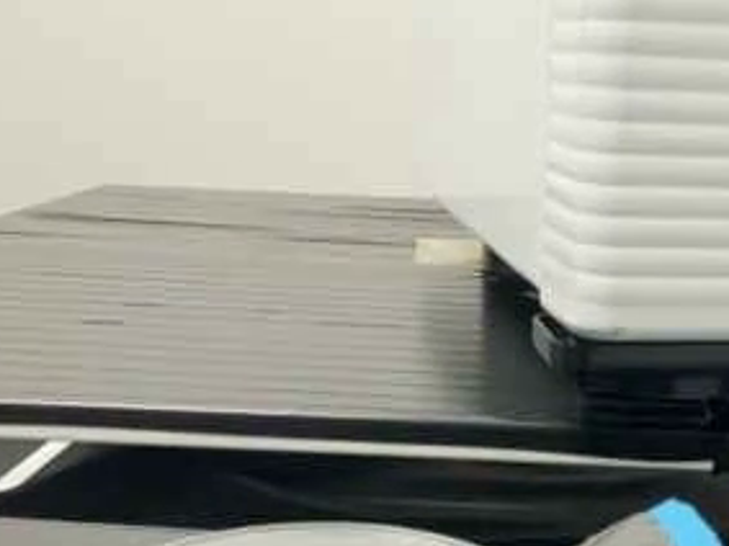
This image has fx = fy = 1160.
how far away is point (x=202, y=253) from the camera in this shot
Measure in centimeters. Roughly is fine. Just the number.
68
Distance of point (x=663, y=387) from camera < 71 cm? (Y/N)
Y
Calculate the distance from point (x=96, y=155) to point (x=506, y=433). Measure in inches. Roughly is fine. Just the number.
28
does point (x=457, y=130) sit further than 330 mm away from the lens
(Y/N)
Y
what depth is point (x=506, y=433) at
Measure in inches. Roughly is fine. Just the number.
14
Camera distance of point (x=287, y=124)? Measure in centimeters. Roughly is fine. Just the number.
98
